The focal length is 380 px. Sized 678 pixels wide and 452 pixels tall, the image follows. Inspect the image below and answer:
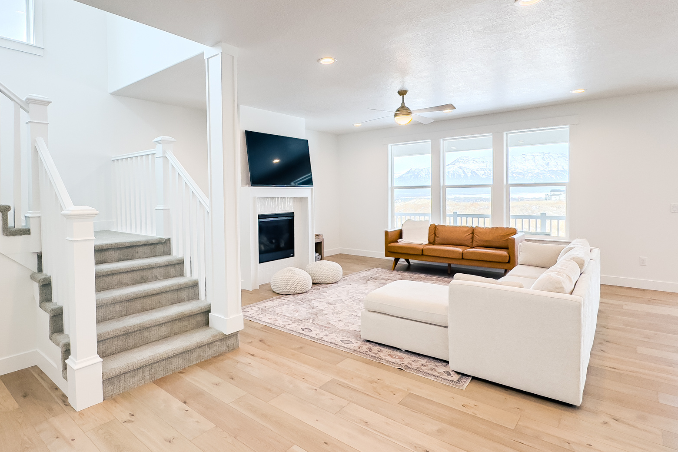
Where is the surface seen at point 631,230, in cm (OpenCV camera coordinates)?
(386, 5, 550)

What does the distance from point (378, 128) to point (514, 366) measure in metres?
5.57

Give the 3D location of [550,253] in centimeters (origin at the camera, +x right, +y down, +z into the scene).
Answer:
(255, 33, 493)

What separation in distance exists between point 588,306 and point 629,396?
57 centimetres

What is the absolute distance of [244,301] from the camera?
4.60 m

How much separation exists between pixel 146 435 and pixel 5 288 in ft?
5.35

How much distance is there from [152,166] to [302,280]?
2280 mm

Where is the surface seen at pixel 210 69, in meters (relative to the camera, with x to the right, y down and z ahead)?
(-1.08, -1.31, 3.05)

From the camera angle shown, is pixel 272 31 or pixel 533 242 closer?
pixel 272 31

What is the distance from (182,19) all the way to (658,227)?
19.8 feet

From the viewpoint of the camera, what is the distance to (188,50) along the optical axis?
3.22 metres

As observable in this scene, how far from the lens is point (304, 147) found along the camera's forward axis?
6135 millimetres

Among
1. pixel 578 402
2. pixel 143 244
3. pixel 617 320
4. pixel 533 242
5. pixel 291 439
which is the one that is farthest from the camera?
pixel 533 242

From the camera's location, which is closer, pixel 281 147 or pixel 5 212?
pixel 5 212

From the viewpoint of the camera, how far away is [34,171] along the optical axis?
2641 mm

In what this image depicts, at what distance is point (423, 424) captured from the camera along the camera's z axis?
88.2 inches

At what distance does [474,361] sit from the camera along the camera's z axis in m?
2.77

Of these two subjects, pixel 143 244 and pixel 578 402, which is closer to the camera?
pixel 578 402

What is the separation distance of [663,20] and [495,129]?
11.0ft

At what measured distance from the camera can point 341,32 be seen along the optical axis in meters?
2.93

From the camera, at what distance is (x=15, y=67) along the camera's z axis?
138 inches

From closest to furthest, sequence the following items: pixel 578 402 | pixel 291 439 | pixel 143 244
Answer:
pixel 291 439
pixel 578 402
pixel 143 244

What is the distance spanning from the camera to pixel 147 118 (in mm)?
4659
